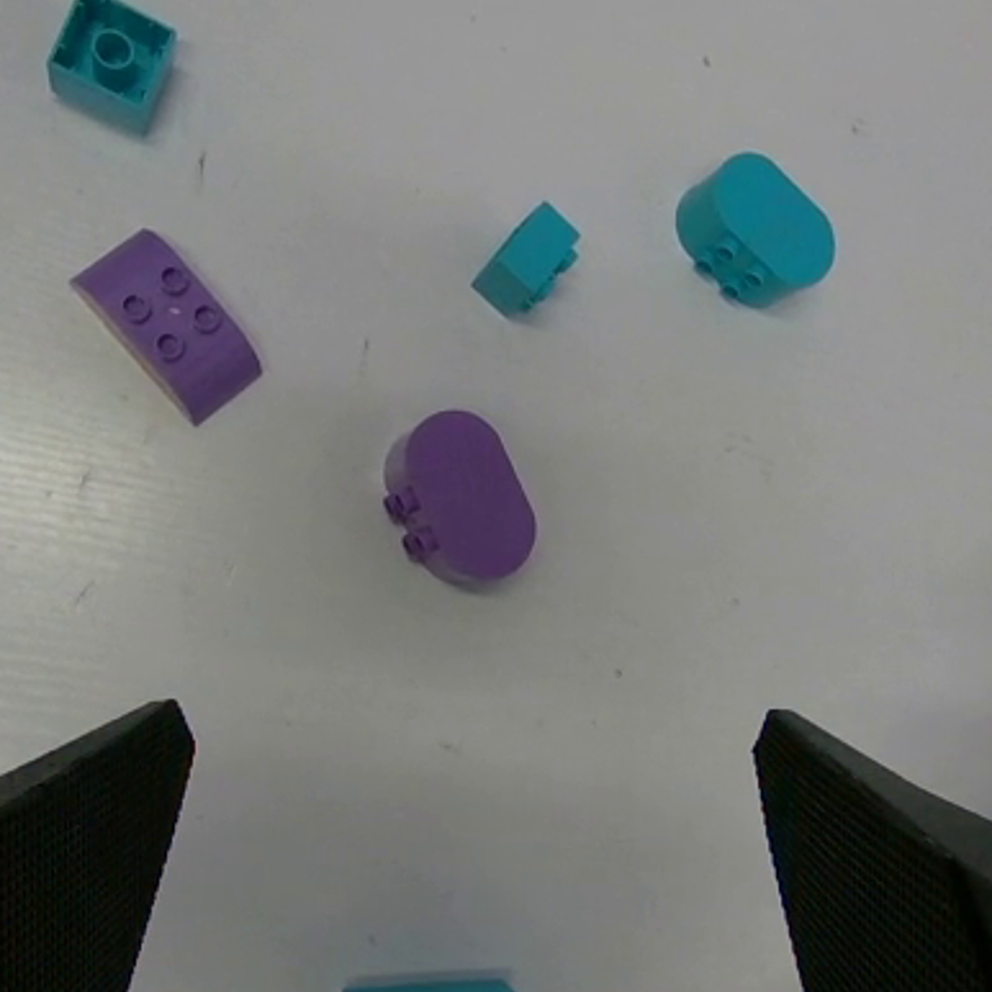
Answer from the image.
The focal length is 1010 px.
Q: Is the teal rounded lego at (754, 235) more than 1 inch wide? Write 1 for yes and 0 for no.
A: 1
Q: Would a person carrying the teal rounded lego at (754, 235) over to the purple curved brick at (456, 494) have to move it toward the right or the left side of the photo?
A: left
Q: Is the purple curved brick at (456, 494) too wide to fit in the gripper, which opens to 3 inches? Write 1 for yes and 0 for no.
A: 0
Q: In the displayed image, does the teal rounded lego at (754, 235) lie down or up relative to the purple curved brick at (456, 494)?
A: up
